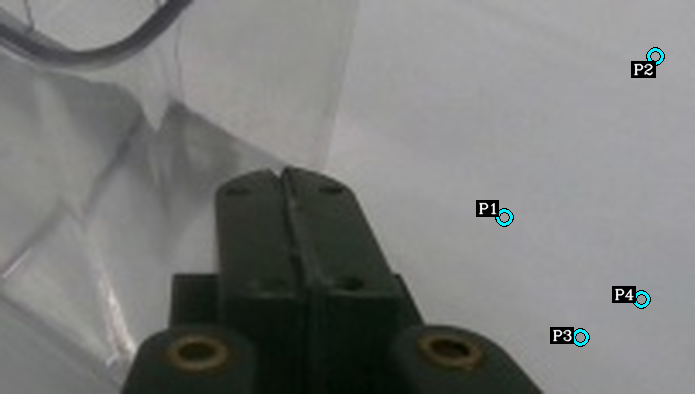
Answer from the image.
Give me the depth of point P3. 14.8 centimeters
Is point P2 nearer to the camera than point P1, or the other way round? point P1
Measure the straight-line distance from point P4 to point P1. 2.9 centimeters
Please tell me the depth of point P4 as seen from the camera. 15.5 centimeters
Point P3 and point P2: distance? 8.1 centimeters
